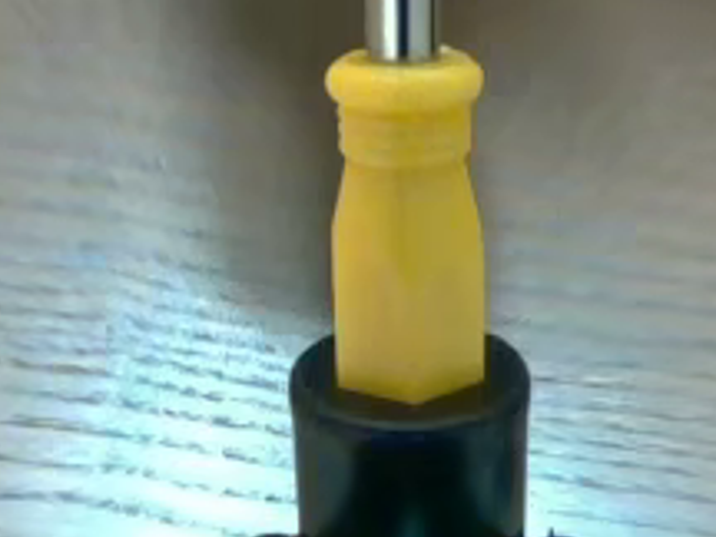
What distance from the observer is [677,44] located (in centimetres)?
15.1

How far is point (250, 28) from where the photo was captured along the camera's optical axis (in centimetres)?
15.2

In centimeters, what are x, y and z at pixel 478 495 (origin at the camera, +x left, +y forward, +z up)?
(-0.9, 8.0, -1.7)

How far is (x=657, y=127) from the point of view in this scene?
0.503ft

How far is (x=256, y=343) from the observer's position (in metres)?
0.162

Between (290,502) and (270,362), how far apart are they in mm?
22

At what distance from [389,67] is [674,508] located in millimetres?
112

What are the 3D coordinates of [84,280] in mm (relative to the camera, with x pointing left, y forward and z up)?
(40, 161, -2)

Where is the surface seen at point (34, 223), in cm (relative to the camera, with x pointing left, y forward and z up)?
(4.6, 15.9, 0.7)

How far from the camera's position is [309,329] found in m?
0.161

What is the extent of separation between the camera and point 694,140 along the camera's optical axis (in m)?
0.153

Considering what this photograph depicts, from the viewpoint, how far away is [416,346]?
0.256 ft

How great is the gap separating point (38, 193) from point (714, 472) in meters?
0.110

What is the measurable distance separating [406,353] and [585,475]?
9.6 centimetres

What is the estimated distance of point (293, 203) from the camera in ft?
0.516

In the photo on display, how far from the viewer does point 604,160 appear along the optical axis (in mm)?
155

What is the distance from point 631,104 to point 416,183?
0.086 meters
